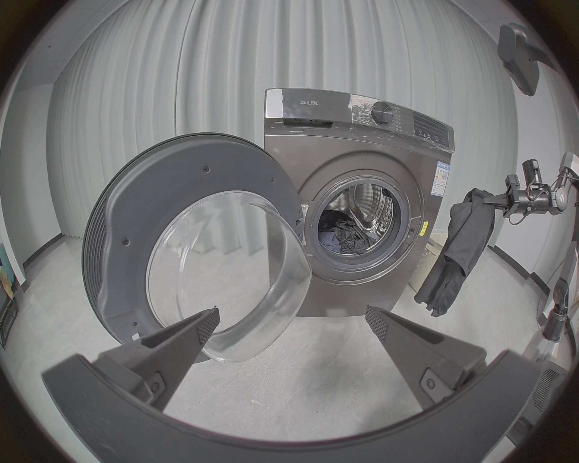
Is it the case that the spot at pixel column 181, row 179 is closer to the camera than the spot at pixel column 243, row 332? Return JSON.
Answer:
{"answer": true}
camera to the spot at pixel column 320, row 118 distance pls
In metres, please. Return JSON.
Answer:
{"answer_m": 0.317}
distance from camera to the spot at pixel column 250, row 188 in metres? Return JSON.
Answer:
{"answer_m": 0.245}
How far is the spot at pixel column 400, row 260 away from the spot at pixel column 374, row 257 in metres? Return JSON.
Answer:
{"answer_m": 0.110}
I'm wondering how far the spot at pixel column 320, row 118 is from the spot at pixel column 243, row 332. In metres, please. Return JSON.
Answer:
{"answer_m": 0.512}
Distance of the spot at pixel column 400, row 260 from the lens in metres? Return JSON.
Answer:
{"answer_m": 0.504}
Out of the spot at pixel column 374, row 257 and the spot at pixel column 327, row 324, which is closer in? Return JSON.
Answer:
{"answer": "spot at pixel column 374, row 257"}
